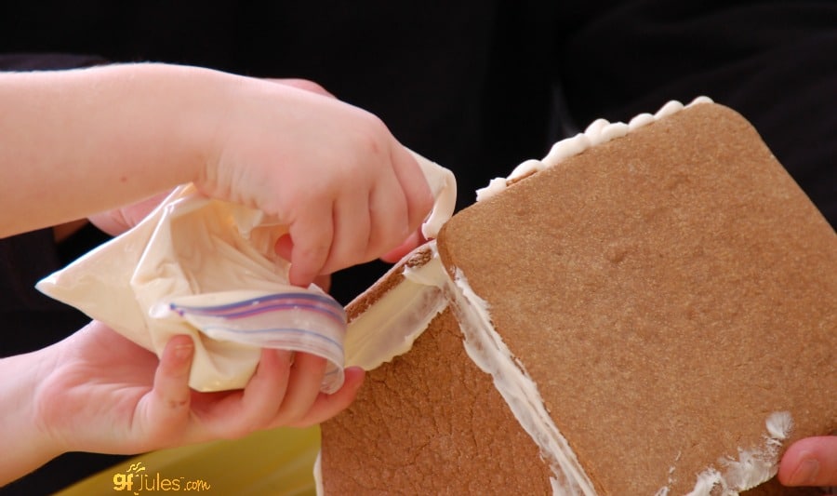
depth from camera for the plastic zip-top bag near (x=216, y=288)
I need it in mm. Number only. 496
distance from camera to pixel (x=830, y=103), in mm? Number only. 736
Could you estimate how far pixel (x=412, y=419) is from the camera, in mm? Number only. 554
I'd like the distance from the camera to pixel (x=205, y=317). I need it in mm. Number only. 471
